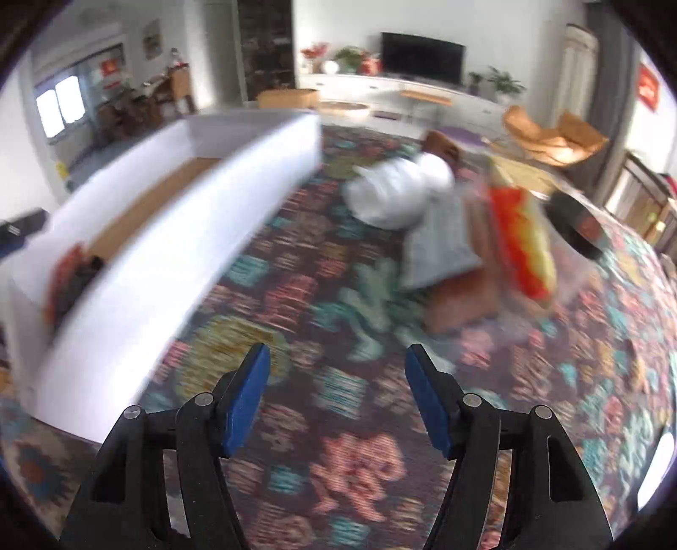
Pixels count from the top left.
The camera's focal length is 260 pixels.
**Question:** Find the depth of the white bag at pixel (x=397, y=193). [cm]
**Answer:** 28.0

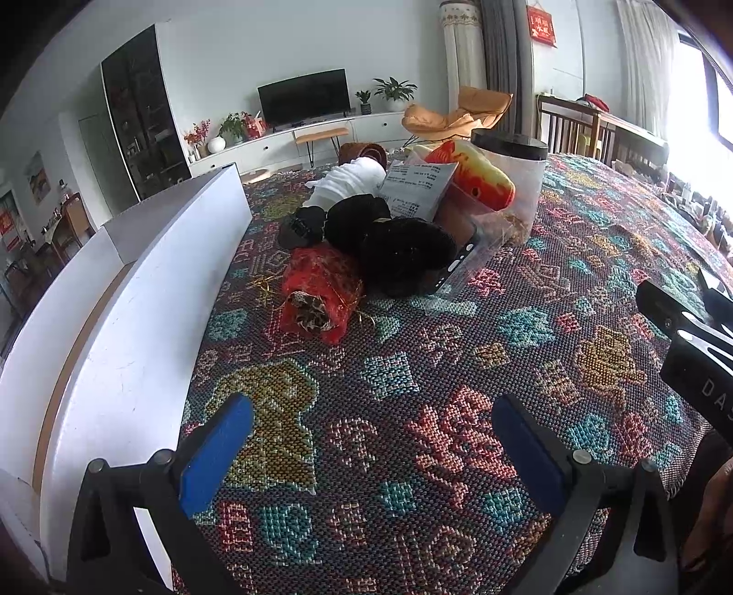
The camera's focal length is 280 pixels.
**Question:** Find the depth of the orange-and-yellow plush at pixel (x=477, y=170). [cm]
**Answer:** 21.3

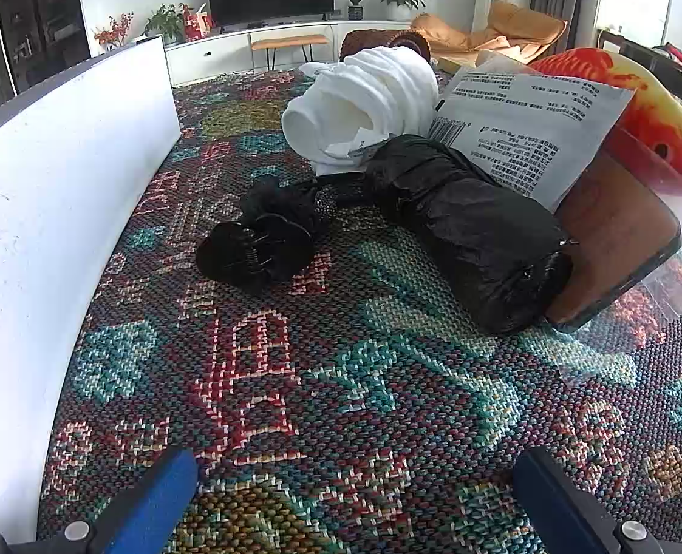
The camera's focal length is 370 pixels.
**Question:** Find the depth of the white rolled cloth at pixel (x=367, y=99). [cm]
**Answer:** 18.2

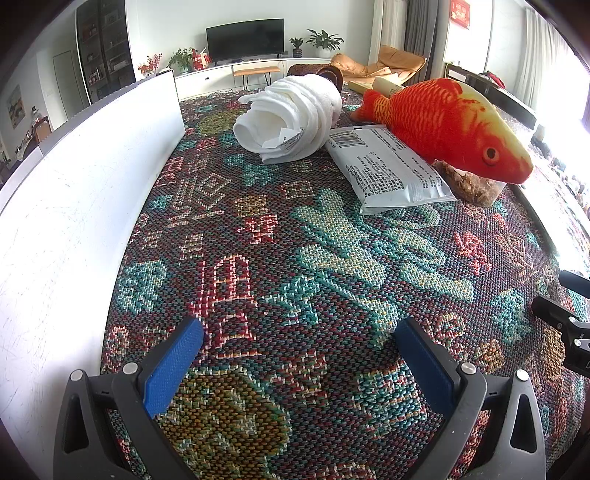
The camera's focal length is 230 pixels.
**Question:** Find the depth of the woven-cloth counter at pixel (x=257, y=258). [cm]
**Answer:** 14.2

